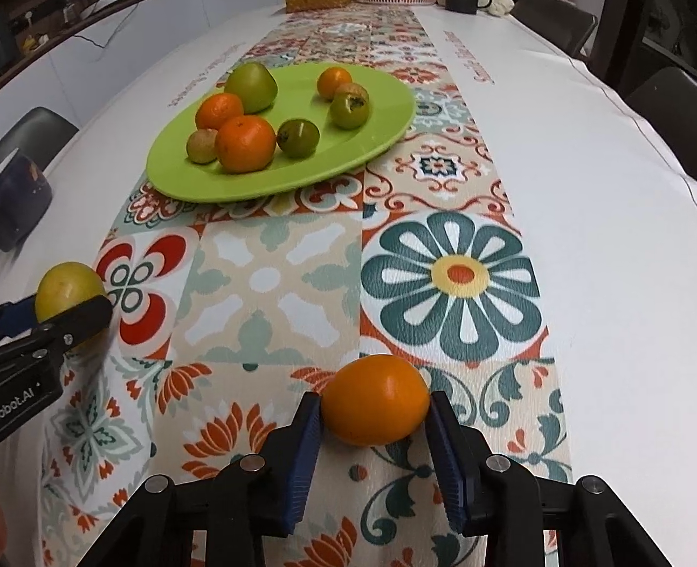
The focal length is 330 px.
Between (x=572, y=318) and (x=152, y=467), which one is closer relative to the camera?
(x=152, y=467)

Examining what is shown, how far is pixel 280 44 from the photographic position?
1.423 feet

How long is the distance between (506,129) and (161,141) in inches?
11.59

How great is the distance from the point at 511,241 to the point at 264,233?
5.51 inches

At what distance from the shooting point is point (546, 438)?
111 millimetres

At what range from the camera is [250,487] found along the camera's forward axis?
0.212 ft

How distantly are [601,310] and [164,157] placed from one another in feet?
1.04

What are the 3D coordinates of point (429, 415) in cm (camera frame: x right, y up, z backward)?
(2.6, -4.3, -10.1)

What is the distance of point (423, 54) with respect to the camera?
1.164ft

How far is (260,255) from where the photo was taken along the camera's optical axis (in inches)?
6.95

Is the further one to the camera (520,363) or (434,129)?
(434,129)

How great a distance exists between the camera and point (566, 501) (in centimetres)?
5.5

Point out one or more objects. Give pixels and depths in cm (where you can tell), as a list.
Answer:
- orange fruit [376, 407]: 9.7 cm
- green plate [176, 177]: 20.3 cm
- green apple [251, 80]: 23.4 cm
- dark blue mug [11, 199]

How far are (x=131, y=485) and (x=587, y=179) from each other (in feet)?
1.16

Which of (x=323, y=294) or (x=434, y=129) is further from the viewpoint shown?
(x=434, y=129)

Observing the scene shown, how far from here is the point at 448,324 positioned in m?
0.14

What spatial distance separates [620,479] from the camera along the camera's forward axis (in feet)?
0.30

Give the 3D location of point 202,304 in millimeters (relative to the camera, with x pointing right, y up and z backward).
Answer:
(-77, -10, -163)
